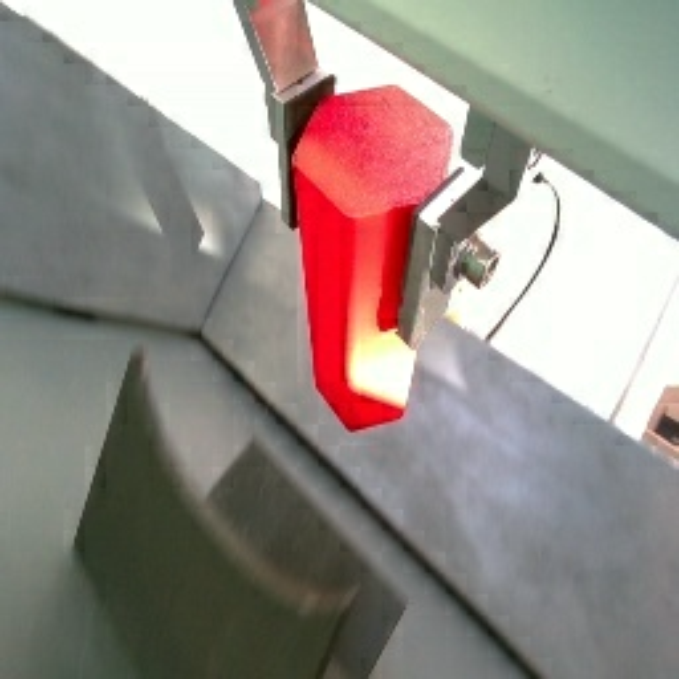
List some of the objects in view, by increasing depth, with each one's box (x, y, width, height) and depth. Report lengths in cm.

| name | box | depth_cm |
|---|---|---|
| gray curved block | [77, 353, 276, 326] | 14.8 |
| gray curved block | [0, 5, 260, 324] | 40.3 |

